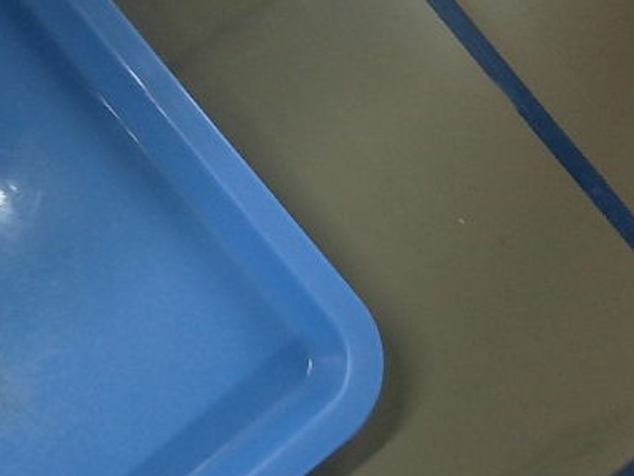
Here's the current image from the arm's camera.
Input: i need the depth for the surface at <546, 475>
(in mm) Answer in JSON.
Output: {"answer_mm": 316}
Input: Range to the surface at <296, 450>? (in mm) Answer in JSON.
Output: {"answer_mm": 280}
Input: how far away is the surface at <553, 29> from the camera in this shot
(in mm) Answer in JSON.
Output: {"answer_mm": 352}
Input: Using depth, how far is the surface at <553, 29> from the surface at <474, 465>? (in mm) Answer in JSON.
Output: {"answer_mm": 189}
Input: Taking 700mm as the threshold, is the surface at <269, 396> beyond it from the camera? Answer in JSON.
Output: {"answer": false}
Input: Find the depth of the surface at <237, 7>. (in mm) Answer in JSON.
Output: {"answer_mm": 346}
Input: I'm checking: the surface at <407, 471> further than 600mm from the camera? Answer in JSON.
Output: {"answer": false}
